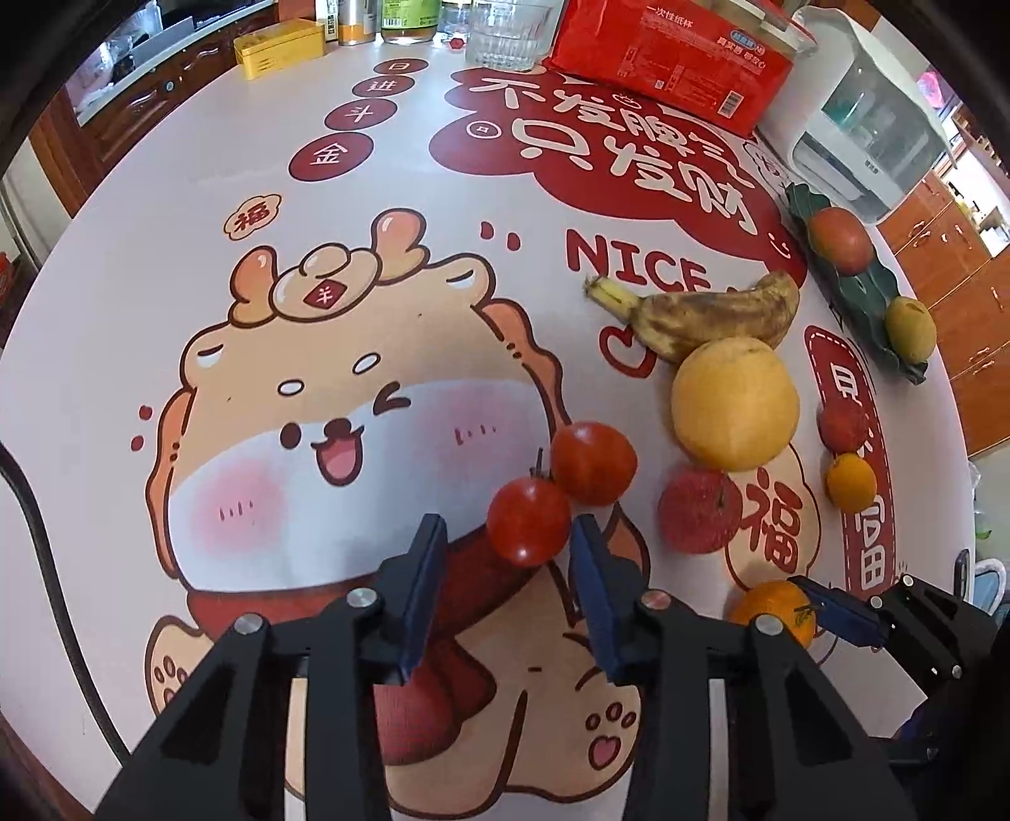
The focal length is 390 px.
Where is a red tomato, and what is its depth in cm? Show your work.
Position in the image: (531, 511)
Edges: (521, 566), (536, 477)
Apparent size = √((536 - 521)² + (566 - 477)²) = 90 px
Physical size ≈ 2.8 cm
Depth = focal length × physical size / apparent size = 390 × 2.8 / 90 = 12.1 cm
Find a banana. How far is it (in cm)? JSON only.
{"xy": [668, 323], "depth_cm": 14.9}
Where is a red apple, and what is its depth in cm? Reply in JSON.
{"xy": [699, 503], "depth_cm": 12.0}
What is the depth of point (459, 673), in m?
0.11
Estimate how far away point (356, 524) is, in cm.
12.4
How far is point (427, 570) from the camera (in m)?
0.09
